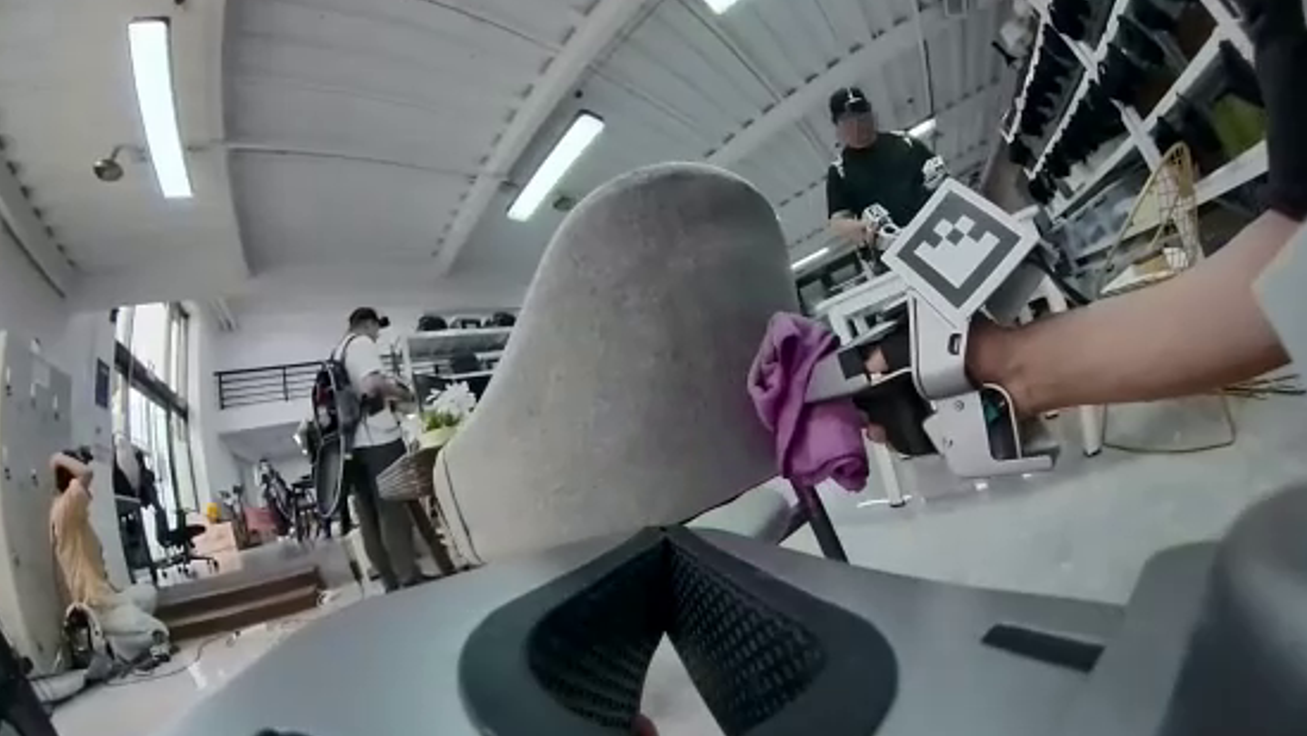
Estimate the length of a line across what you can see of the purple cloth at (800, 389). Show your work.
Physical span: about 12.9 cm
Edge pixels: (774, 316), (832, 478)
Span in pixels = sqrt((832 - 774)^2 + (478 - 316)^2) = 172 px
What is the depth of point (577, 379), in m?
0.24
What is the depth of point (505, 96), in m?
2.11
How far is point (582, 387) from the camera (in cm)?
24.4
